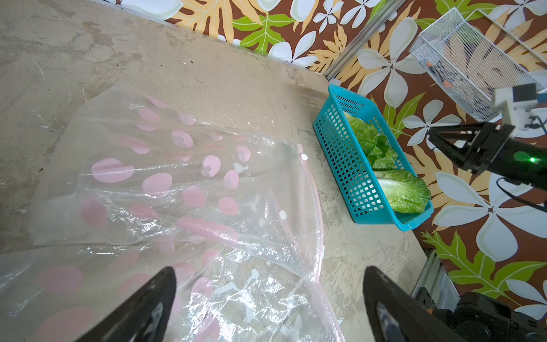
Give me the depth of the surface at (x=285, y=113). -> 19.8 inches
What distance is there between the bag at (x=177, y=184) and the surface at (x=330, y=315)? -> 12.4 inches
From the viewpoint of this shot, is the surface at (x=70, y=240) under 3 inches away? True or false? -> false
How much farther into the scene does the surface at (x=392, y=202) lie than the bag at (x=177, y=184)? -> 6.1 inches
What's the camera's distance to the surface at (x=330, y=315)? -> 12.5 inches
